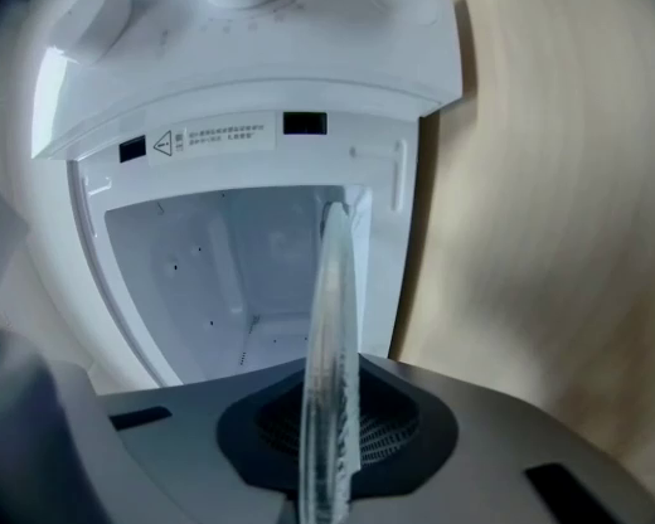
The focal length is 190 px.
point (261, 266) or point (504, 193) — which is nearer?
point (504, 193)

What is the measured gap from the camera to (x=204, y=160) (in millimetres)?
88

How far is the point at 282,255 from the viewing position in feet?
1.235

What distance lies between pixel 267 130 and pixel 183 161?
4.9cm

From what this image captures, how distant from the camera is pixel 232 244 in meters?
0.339

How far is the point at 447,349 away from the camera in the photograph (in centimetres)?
11.0

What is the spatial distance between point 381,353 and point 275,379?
11.4 cm

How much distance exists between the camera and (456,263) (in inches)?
3.93

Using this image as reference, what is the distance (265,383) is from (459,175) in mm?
145

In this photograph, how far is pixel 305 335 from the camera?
394 millimetres

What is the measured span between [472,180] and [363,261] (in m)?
0.083

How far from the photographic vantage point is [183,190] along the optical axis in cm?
9.1

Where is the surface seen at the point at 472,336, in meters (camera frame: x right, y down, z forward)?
(0.085, 0.045, 0.089)

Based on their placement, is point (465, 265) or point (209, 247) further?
point (209, 247)

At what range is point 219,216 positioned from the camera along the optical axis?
0.297 metres

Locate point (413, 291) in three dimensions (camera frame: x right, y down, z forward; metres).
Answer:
(0.071, 0.024, 0.146)
